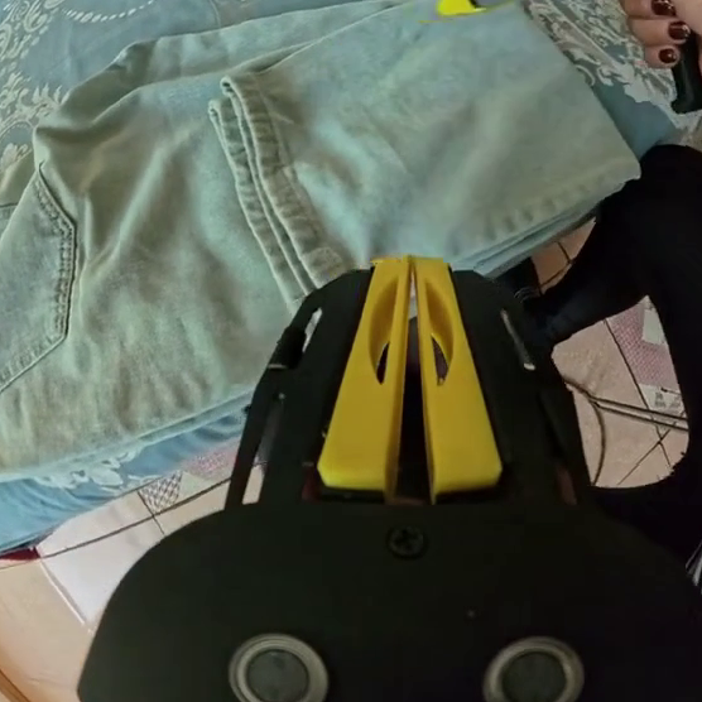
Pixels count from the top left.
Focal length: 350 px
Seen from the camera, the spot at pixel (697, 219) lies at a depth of 30.6 cm.
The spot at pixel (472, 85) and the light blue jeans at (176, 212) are 36.3 cm apart.
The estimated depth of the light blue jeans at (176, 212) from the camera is 33.1 cm.
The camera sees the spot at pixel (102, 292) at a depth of 31.8 cm.
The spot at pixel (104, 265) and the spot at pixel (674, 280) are 71.4 cm apart.
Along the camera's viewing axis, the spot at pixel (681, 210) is 32.6 cm out.
